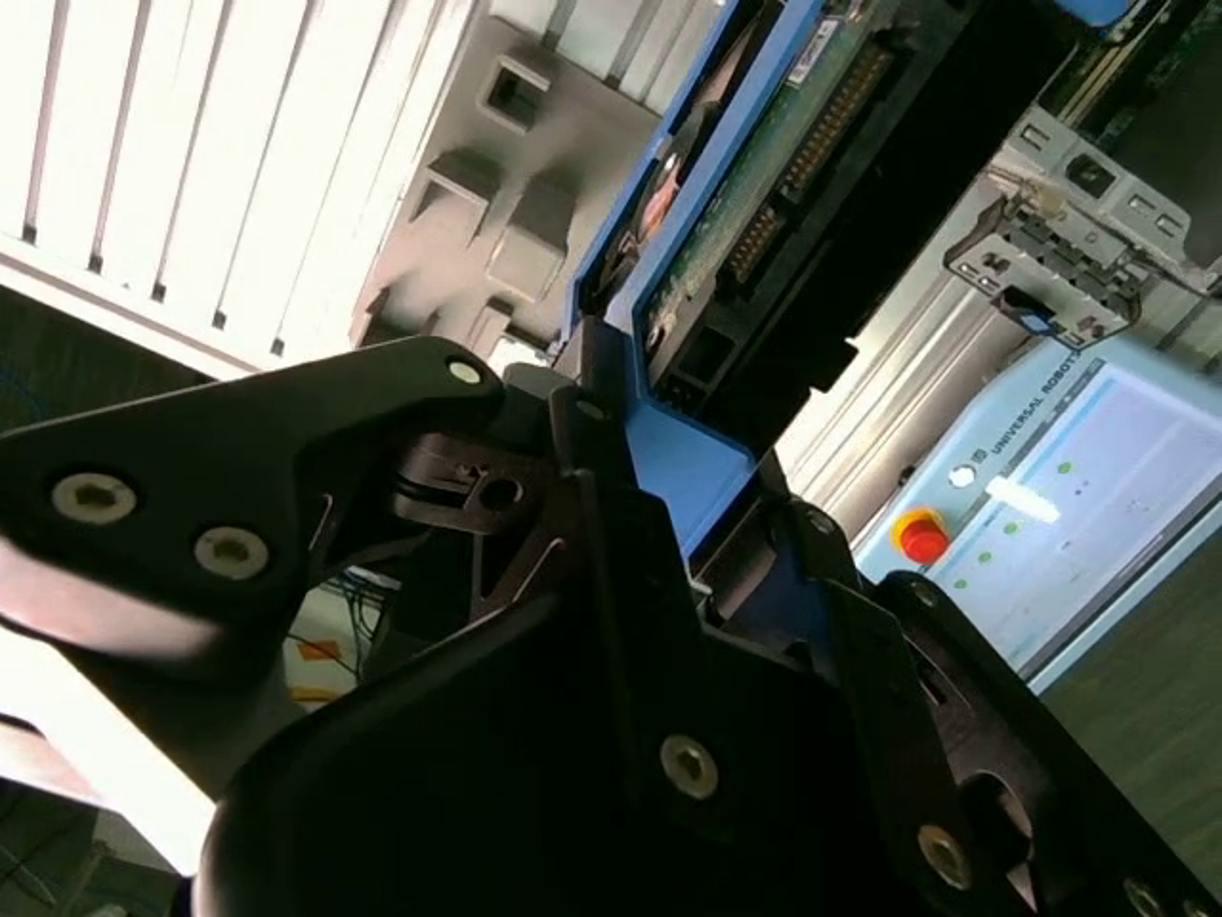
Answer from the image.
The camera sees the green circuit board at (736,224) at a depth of 5in.
